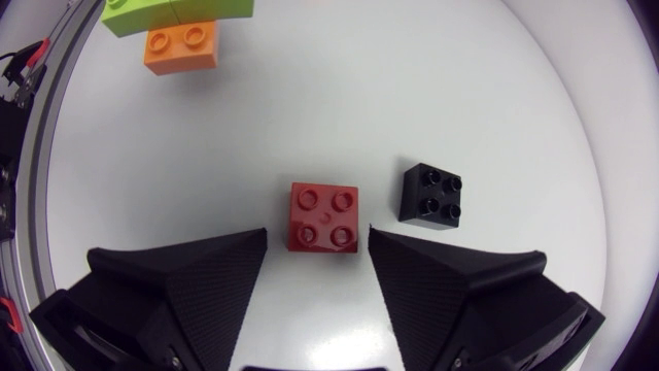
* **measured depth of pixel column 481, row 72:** 191 mm
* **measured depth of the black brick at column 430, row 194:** 118 mm
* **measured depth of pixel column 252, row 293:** 106 mm
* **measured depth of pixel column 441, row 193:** 119 mm
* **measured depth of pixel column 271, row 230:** 117 mm
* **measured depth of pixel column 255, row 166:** 125 mm
